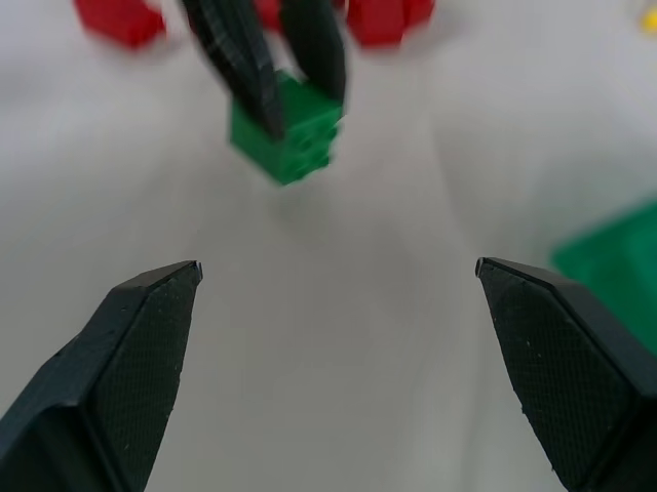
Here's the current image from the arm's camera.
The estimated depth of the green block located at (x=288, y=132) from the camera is 16 cm.
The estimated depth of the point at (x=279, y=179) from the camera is 17 cm.
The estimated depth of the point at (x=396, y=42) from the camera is 28 cm.
